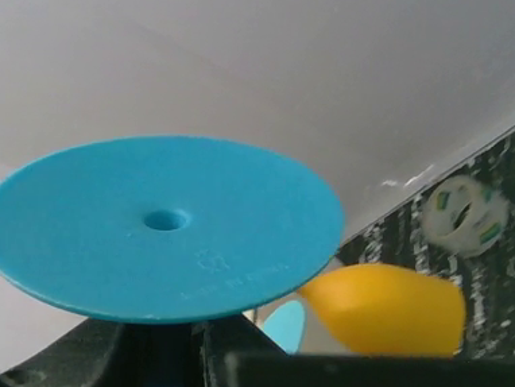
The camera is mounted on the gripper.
Prompt: What width must the gripper clear to close on the tape roll at (x=473, y=224), in mm?
Response: 104

